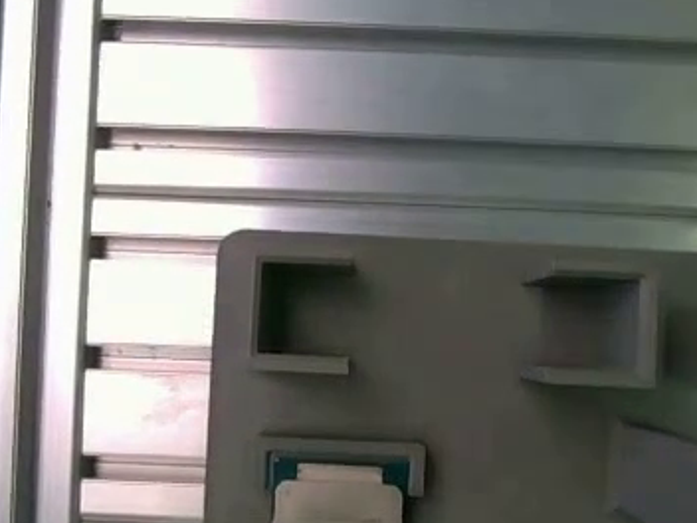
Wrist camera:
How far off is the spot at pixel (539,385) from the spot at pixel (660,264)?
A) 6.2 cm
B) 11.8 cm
A
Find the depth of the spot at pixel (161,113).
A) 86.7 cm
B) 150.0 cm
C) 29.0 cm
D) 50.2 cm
C
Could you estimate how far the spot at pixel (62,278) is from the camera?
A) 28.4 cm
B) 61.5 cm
A
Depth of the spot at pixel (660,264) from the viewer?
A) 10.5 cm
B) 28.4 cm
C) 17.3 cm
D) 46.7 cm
B
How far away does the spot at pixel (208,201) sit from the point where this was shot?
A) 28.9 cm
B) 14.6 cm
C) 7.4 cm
A
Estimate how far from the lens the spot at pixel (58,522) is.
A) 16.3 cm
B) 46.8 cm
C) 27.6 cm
C
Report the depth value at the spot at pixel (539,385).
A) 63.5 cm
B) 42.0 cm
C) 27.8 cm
C
